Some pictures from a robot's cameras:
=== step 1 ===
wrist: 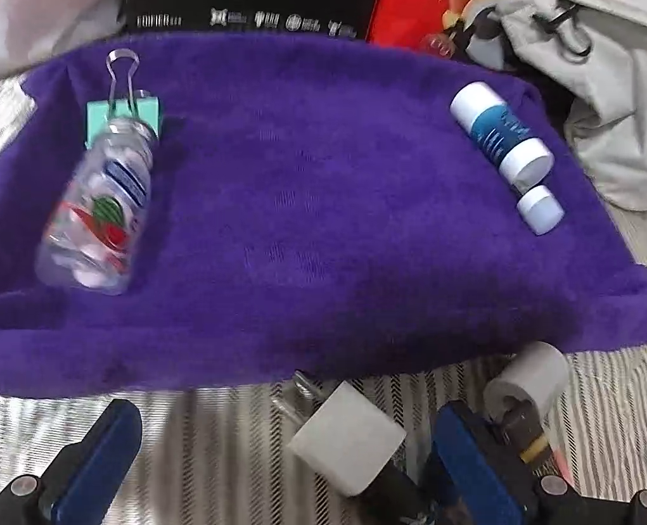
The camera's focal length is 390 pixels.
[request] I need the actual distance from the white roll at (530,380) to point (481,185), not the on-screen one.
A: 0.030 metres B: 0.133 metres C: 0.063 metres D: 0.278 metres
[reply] B: 0.133 metres
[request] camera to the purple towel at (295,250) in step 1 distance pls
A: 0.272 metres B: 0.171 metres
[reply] B: 0.171 metres
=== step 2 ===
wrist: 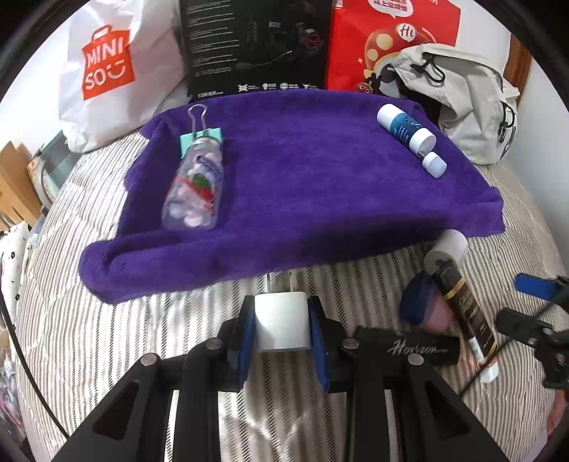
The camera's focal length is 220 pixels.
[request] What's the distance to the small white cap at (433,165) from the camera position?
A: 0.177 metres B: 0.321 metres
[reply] A: 0.177 metres
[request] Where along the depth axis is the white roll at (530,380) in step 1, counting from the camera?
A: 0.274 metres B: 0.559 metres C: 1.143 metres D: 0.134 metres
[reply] D: 0.134 metres
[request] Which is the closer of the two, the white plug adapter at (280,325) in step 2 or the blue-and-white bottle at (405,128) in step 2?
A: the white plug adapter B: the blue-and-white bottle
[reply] A: the white plug adapter
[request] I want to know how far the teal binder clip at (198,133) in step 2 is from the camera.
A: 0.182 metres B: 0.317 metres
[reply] A: 0.182 metres
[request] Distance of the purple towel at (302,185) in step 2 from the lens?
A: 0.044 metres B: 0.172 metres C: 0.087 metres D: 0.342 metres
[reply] B: 0.172 metres
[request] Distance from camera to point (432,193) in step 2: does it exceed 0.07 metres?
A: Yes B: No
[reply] A: Yes
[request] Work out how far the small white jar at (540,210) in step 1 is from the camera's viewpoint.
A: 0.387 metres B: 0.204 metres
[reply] B: 0.204 metres
